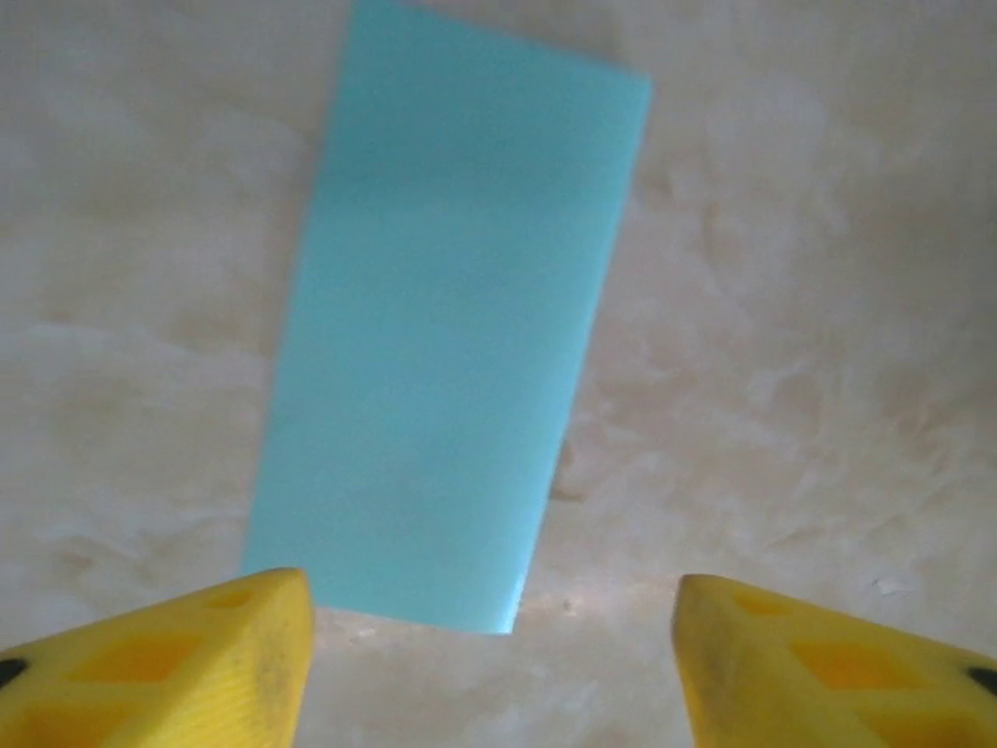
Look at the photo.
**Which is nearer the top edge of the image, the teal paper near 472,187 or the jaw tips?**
The teal paper near 472,187

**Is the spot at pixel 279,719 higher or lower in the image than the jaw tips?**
Lower

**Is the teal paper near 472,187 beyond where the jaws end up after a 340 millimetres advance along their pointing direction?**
Nope

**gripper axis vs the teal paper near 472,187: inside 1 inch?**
Nope

